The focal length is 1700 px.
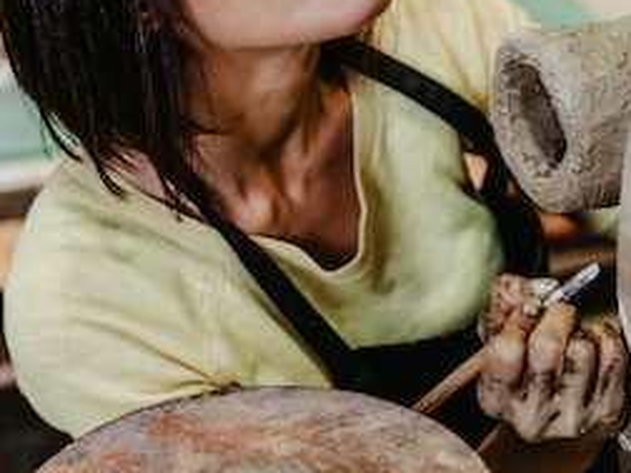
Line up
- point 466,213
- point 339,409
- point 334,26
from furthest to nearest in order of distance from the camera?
point 466,213 > point 334,26 > point 339,409

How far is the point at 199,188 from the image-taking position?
1.37m

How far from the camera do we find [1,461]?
102 inches

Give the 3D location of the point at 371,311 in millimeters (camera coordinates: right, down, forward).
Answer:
(48, 63, 1438)

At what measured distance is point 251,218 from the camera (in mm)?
1451

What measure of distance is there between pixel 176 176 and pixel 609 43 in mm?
414

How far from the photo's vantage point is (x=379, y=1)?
1.26m

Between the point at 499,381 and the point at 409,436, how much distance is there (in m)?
0.08

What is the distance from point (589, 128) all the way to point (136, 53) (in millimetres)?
409

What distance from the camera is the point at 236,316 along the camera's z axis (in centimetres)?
135

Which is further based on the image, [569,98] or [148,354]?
[148,354]

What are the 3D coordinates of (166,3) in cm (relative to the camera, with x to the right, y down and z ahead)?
(-11, -18, 129)

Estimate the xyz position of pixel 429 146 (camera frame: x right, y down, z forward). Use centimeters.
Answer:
(10, -8, 147)

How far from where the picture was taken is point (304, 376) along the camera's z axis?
1.39 metres

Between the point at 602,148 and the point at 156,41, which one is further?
the point at 156,41

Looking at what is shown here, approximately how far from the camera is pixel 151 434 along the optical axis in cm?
104

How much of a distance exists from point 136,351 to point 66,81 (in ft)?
0.74

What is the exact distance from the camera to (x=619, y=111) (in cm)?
108

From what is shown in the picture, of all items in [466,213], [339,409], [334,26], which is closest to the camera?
[339,409]

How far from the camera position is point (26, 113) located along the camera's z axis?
8.18ft

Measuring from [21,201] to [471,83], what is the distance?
36.9 inches

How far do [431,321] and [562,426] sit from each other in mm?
395

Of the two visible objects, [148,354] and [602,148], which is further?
[148,354]
